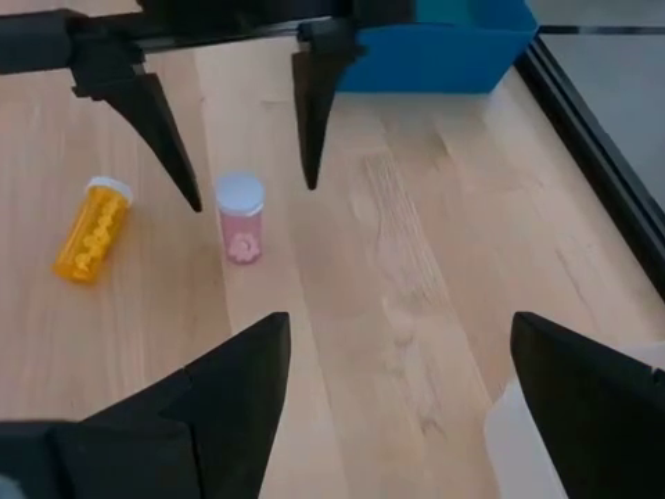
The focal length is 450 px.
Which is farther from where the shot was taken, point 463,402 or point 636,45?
point 636,45

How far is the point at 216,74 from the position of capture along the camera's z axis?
0.38 metres

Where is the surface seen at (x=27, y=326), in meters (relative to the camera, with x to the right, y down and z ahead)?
(-0.166, 0.042, 0.251)

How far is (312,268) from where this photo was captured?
11.41 inches

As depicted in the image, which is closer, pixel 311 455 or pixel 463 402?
pixel 311 455

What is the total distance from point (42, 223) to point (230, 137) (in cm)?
13.5

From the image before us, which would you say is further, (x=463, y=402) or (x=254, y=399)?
(x=463, y=402)

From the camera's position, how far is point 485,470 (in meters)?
0.24

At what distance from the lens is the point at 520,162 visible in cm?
36.4

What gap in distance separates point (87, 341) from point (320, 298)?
0.13 metres

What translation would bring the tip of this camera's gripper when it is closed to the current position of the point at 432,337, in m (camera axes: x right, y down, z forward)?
(0.046, 0.035, 0.165)

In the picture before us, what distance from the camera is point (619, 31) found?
2.12 meters

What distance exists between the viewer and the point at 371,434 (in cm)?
24.0

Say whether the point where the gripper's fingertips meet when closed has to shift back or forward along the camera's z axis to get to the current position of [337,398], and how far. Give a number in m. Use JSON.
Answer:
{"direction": "forward", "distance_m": 0.140}

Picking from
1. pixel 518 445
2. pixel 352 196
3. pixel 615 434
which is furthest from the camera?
pixel 352 196

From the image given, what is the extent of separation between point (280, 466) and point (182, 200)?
179 millimetres

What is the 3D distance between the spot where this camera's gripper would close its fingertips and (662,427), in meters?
0.06

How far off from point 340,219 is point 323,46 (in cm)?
12.8

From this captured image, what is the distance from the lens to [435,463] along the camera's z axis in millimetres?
235

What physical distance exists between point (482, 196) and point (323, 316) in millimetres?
161

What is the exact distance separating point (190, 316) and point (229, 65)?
0.747ft

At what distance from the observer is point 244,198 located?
0.24 meters

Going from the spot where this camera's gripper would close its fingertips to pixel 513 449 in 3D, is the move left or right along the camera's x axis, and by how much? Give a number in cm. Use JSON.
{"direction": "right", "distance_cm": 7.5}

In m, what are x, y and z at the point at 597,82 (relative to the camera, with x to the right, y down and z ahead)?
(1.150, -0.724, 1.877)

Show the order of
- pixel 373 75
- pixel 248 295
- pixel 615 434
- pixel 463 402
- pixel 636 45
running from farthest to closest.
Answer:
pixel 636 45, pixel 373 75, pixel 248 295, pixel 463 402, pixel 615 434

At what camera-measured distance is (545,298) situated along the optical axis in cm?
29.7

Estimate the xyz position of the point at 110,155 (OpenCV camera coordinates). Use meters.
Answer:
(-0.154, -0.065, 0.319)
